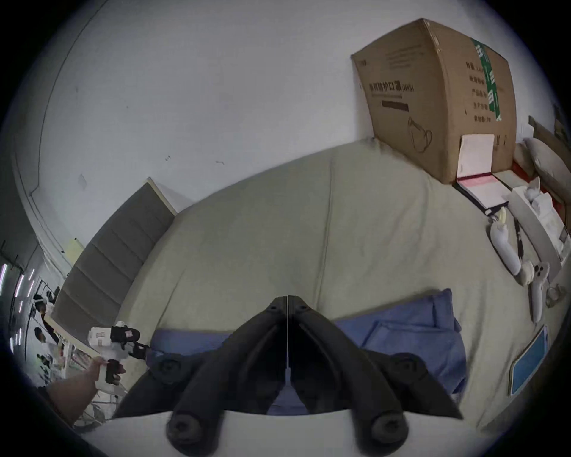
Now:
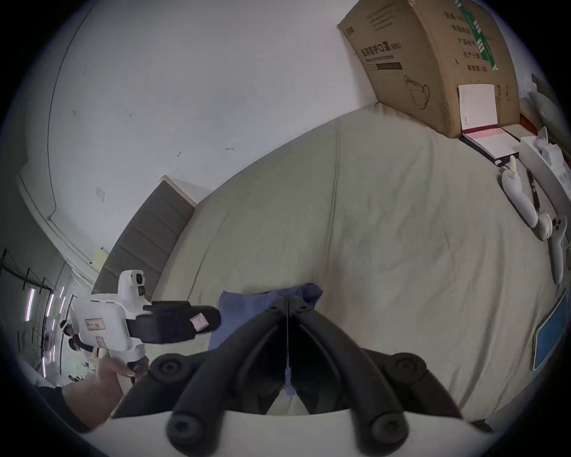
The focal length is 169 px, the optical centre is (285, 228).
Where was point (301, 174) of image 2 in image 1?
[292, 204]
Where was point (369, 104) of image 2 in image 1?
[365, 138]
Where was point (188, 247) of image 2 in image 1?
[164, 260]
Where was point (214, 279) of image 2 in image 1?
[191, 304]
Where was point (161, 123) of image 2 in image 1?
[155, 122]
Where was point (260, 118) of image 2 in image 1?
[255, 136]
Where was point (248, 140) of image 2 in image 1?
[239, 156]
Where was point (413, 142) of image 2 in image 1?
[408, 185]
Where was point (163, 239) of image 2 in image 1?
[138, 246]
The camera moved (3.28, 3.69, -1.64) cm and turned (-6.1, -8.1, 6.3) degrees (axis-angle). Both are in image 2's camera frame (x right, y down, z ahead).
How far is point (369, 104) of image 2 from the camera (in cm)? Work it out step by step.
Same point in image 1: (365, 138)
Lens distortion: too large to triangulate
Depth by eye ≈ 69.0 cm
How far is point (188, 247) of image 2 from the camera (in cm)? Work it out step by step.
Same point in image 1: (164, 260)
Lens distortion: too large to triangulate
Depth by eye ≈ 76.9 cm
